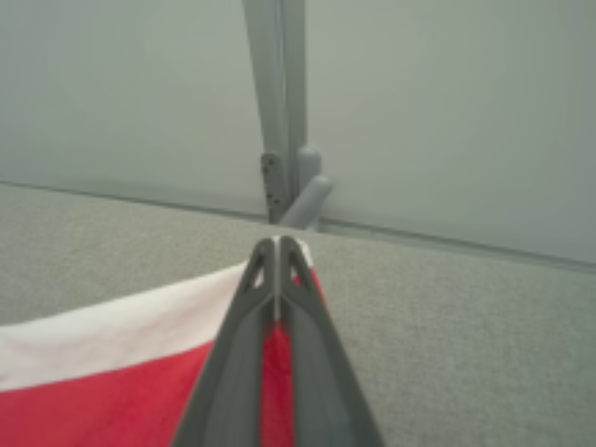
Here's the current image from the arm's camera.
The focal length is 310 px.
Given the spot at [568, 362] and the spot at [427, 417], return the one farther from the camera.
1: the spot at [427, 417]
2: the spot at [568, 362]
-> 2
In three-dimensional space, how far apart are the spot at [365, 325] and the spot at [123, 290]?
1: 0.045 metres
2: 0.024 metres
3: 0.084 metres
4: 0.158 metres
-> 4
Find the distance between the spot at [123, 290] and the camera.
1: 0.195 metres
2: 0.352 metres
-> 1
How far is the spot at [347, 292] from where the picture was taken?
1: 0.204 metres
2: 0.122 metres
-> 1
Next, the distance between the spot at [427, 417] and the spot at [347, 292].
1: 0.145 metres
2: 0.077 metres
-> 2
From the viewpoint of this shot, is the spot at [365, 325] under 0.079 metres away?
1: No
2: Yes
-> 1
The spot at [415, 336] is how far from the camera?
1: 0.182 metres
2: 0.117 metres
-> 1
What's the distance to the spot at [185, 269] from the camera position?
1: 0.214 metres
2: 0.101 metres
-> 1
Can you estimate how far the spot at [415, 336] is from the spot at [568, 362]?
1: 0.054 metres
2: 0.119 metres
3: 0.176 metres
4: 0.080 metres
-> 4
